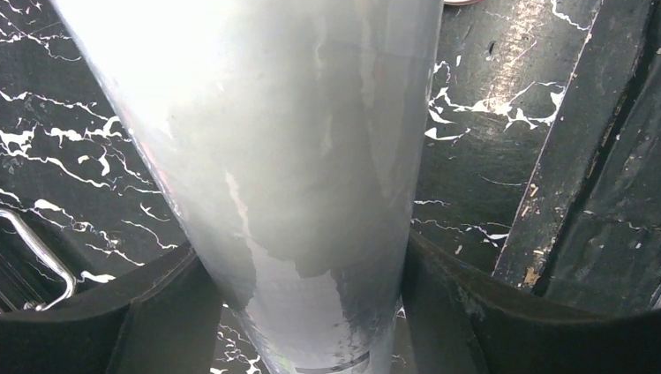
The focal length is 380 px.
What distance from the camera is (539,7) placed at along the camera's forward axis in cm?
21.7

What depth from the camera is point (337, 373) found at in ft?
0.43

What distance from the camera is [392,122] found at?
6.5cm

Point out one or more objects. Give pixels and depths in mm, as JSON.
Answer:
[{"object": "tube", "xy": [287, 149], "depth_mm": 59}]

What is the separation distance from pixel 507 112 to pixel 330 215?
20.2 cm

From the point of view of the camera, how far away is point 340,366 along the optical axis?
12.6 cm

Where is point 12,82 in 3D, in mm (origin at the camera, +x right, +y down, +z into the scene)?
(-254, -83, 294)

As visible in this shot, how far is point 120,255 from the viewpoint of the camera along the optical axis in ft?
1.05

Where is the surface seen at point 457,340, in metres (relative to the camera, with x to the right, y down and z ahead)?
(0.028, 0.034, 0.085)

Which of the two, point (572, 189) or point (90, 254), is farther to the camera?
point (90, 254)

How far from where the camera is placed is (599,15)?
21.6cm

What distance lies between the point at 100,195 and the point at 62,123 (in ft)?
0.21

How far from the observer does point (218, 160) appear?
0.06 m

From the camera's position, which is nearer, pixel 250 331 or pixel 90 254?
pixel 250 331

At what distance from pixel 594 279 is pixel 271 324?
0.25 metres

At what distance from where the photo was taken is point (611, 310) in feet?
0.85

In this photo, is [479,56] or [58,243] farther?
[58,243]

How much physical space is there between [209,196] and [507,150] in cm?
21.9
